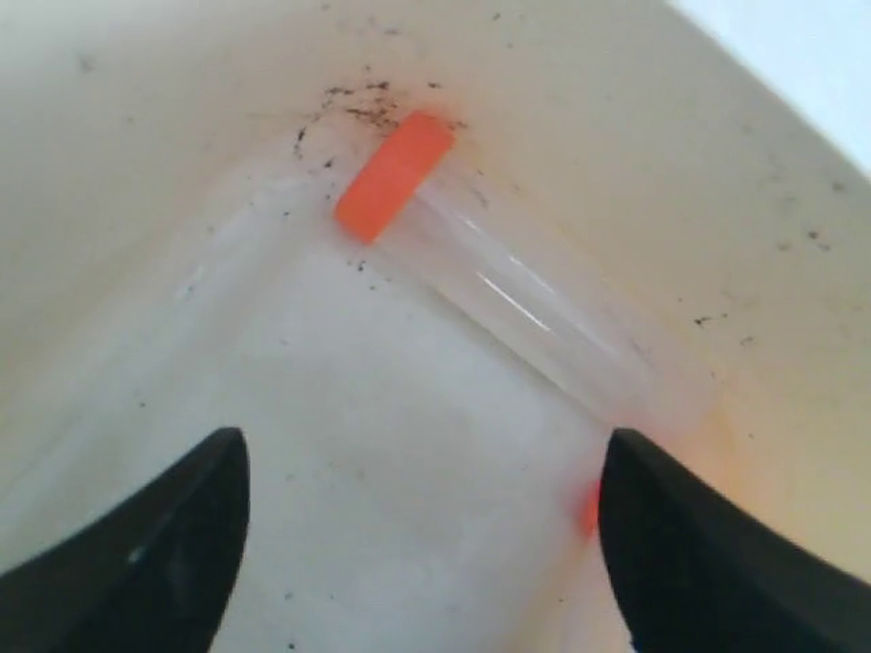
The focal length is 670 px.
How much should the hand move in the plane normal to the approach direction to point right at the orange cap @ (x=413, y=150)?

left 0.4 cm and up 4.7 cm

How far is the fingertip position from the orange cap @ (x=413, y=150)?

8.5 cm

